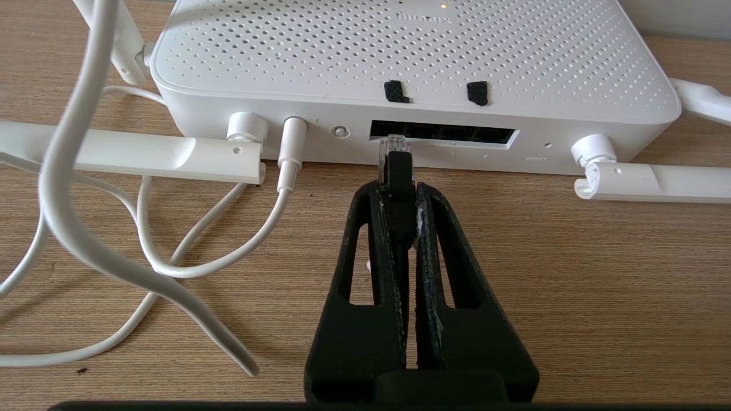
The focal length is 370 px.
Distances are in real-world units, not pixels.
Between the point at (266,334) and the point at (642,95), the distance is 6.4 inches.
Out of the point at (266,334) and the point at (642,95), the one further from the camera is the point at (642,95).
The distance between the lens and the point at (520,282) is 5.2 inches.
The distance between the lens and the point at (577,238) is 5.6 inches.
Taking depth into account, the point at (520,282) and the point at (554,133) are 2.2 inches apart.
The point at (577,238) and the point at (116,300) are 6.4 inches apart.
